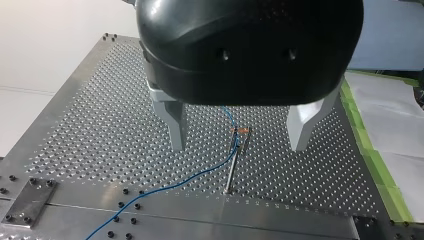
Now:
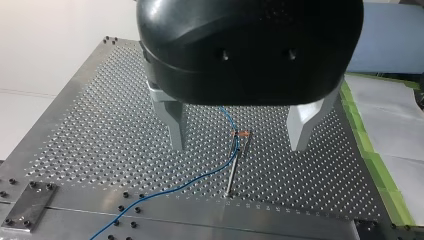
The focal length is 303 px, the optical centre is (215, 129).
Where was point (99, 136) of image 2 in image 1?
[99, 133]
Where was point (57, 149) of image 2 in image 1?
[57, 146]
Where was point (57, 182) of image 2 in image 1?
[57, 179]
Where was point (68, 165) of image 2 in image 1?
[68, 162]
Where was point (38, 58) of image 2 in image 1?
[37, 55]
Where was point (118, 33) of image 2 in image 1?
[118, 30]
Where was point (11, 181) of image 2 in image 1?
[11, 178]
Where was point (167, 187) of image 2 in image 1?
[167, 184]
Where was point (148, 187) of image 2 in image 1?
[148, 184]
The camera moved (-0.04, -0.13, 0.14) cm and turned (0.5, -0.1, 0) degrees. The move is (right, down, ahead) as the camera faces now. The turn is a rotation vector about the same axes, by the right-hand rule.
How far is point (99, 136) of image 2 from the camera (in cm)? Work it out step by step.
In image 1: (99, 133)
Lens distortion: small
With the camera's turn undone = (99, 133) rotated by (-0.5, 0.1, 0) degrees = (100, 136)
Shift in x = 100 - 99 = 1 px, too small to triangulate
Depth ~ 69.6 cm
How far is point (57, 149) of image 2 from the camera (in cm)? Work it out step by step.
In image 1: (57, 146)
Lens distortion: small
With the camera's turn undone = (57, 146) rotated by (-0.5, 0.1, 0) degrees = (58, 149)
Shift in x = 58 - 57 = 1 px, too small to triangulate
Depth ~ 64.9 cm
